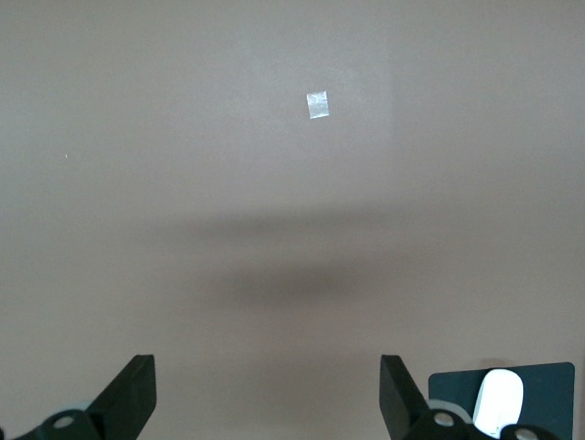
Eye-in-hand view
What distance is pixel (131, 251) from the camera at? Roughly 50.9 centimeters.
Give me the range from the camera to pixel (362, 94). About 46.9 centimeters.
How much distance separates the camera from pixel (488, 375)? Estimated at 52.8 centimeters.
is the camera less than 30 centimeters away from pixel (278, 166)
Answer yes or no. no
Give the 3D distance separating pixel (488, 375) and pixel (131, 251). Best guess: 52.0 centimeters.
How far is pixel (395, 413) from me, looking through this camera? Roughly 12.6 centimeters from the viewpoint.
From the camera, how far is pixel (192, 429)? About 55.8 centimeters from the camera.
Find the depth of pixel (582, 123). Somewhere near 47.3 centimeters.
